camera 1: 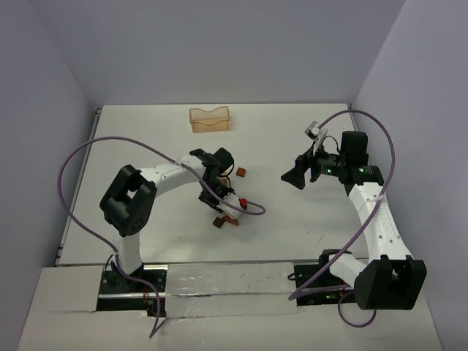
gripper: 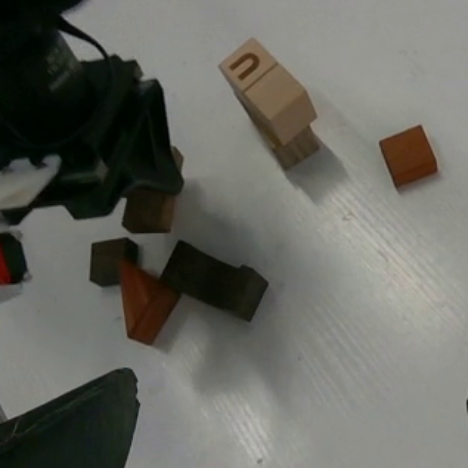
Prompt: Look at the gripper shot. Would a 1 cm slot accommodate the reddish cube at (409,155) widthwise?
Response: no

